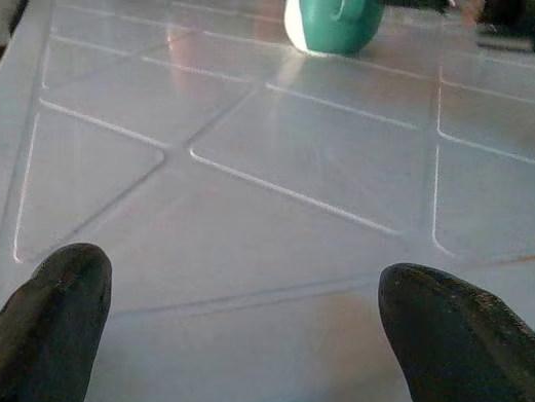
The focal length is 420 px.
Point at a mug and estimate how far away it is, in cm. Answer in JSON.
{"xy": [334, 23], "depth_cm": 31.5}
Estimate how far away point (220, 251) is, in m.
0.14
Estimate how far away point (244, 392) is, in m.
0.10
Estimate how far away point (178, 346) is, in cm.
10.6
